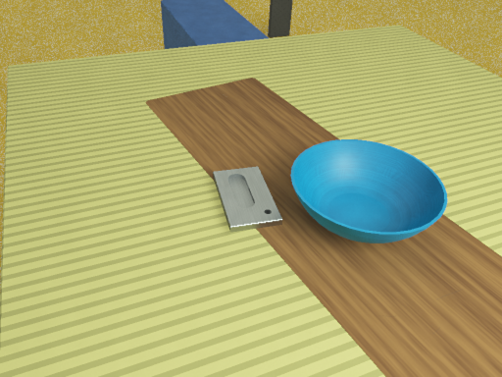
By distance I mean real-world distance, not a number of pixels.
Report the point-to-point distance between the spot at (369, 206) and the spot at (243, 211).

Around 14.7cm.

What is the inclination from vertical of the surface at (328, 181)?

Around 50 degrees.

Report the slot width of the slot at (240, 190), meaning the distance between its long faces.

Around 2.1cm.

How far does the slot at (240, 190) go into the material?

Around 0.5cm.

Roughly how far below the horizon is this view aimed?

Around 38 degrees.

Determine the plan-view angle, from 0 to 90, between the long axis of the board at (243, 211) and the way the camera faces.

Around 17 degrees.

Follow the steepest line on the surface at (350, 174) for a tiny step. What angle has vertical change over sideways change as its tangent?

Around 43 degrees.

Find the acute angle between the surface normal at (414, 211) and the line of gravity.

Around 44 degrees.

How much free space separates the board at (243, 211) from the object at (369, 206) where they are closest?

Around 2.8cm.

